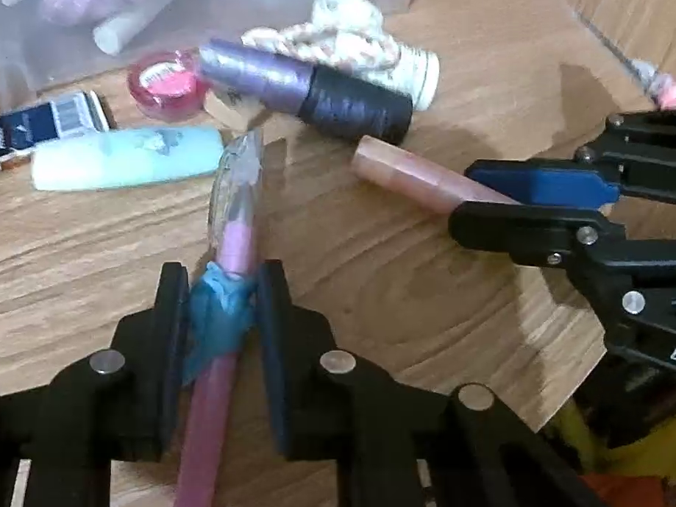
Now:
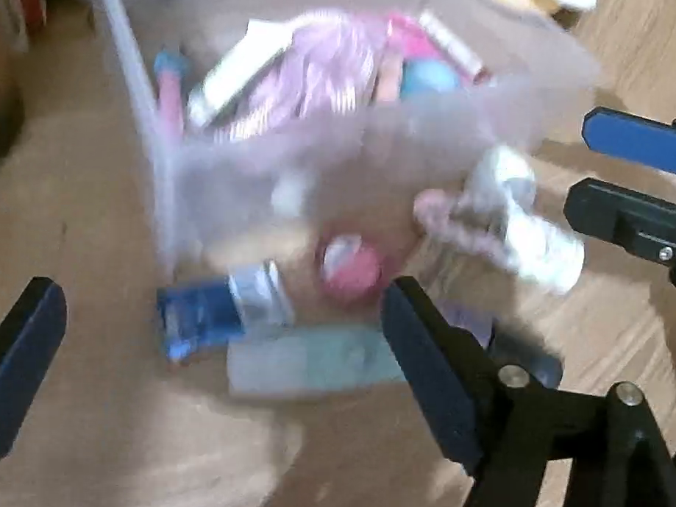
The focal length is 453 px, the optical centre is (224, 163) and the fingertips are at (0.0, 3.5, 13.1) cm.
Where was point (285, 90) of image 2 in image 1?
out of view
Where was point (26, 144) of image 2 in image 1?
out of view
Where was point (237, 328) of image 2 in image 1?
[54, 138]
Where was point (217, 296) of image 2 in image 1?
[38, 116]
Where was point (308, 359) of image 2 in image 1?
[104, 149]
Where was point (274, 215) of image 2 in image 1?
[102, 52]
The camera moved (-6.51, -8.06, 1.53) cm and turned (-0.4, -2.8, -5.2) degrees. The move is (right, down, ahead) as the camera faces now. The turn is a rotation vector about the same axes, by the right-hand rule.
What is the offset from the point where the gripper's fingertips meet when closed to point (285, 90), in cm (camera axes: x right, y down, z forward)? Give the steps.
In image 1: out of view, so can't triangulate
Depth ≈ 19.4 cm
Right of the camera = (x - centre x) * depth / focal length = (285 - 224) * 19.4 / 453 = 2.6 cm
Down from the camera = (y - centre y) * depth / focal length = (90 - 163) * 19.4 / 453 = -3.1 cm
From the fingertips = (right, down, depth) - fingertips = (2.6, -3.1, 19.4) - (0.0, 3.5, 13.1) = (2.6, -6.6, 6.3) cm
Would the fingertips close on that exact spot? no
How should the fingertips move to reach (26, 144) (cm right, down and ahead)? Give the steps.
In image 1: out of view, so can't triangulate
Depth ≈ 22.0 cm
Right of the camera ≈ -10.3 cm
Down from the camera ≈ -1.0 cm
From the fingertips = (right, down, depth) - fingertips = (-10.3, -1.0, 22.0) - (0.0, 3.5, 13.1) = (-10.3, -4.5, 8.9) cm
Would the fingertips close on that exact spot? no
